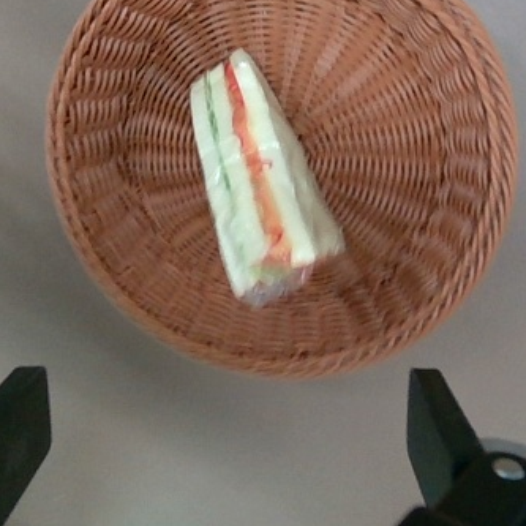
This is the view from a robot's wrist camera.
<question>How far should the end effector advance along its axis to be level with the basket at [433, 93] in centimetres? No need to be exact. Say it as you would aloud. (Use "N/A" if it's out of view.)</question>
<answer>twenty-four centimetres</answer>
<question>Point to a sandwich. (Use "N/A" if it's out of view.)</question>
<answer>[261, 179]</answer>
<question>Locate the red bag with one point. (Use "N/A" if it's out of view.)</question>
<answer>N/A</answer>
